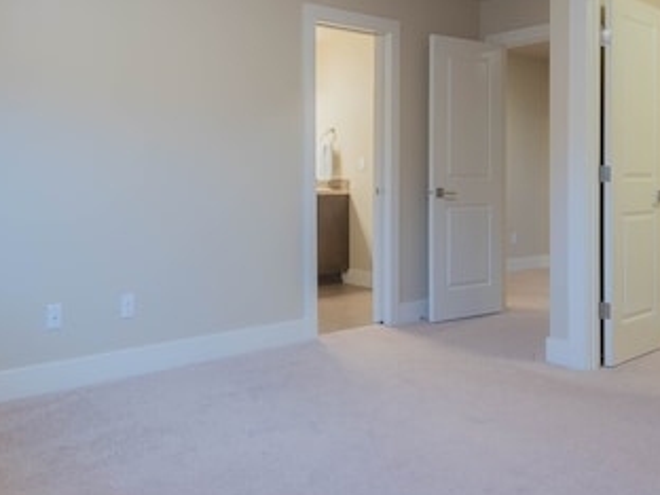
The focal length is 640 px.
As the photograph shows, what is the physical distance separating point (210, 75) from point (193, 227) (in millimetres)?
866

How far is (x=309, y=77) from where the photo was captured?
156 inches

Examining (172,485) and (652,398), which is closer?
(172,485)

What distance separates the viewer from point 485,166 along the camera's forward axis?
5.09m

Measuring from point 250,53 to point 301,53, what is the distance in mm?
397

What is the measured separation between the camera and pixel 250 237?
3783 mm

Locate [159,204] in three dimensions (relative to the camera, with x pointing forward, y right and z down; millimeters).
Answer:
(3315, -917, -231)

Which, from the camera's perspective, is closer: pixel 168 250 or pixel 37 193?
pixel 37 193

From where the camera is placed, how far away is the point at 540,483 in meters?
2.42

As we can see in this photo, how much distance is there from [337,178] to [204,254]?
3.07m

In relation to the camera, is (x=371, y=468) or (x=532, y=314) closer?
(x=371, y=468)

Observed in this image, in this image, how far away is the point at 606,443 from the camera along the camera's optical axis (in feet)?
9.29

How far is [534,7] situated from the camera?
497 centimetres

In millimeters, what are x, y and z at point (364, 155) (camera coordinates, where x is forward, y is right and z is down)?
(6168, 290, -882)

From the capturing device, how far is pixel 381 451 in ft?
8.42

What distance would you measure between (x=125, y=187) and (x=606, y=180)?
256cm

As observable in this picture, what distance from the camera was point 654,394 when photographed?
3505 mm

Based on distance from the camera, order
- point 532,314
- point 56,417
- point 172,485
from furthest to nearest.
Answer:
point 532,314 > point 56,417 > point 172,485

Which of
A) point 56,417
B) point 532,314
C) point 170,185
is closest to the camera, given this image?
point 56,417

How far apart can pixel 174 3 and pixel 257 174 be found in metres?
1.10

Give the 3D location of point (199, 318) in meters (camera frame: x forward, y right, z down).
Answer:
(3.56, -0.74, 0.39)

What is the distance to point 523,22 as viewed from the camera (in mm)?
5030

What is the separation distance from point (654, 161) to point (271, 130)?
2.26m
